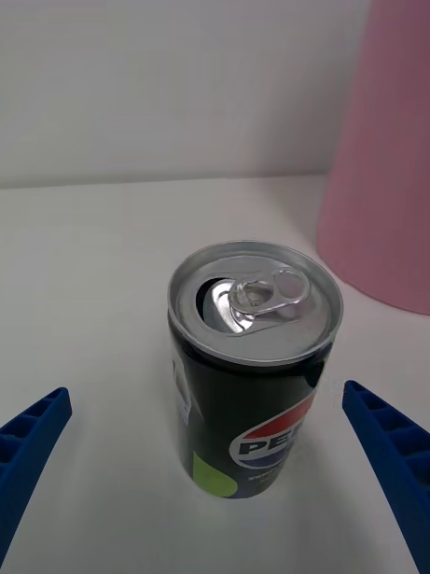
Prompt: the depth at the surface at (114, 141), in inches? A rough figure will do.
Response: Close to 14 inches.

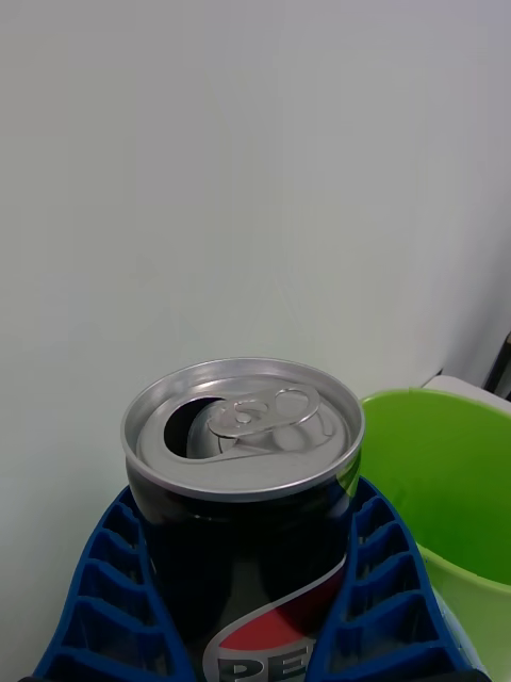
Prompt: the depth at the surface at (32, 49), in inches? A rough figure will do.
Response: Close to 6 inches.

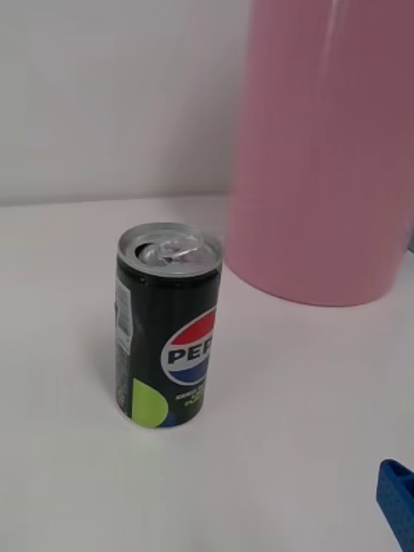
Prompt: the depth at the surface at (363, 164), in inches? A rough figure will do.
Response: Close to 14 inches.

